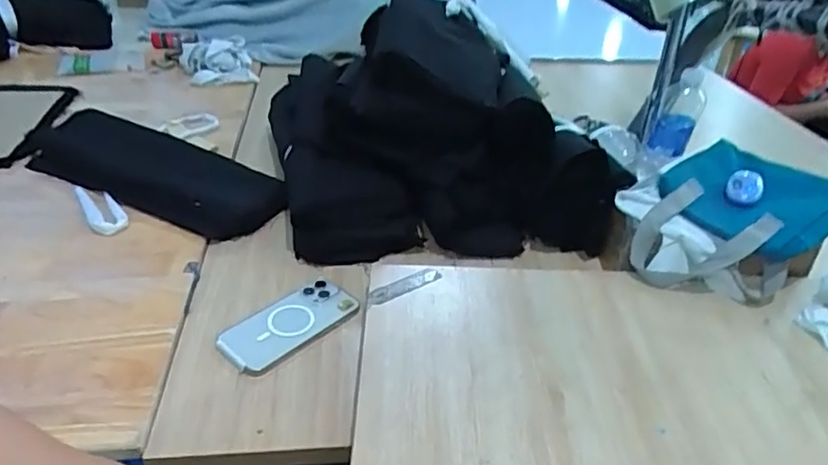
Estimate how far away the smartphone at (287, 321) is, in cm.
70.1
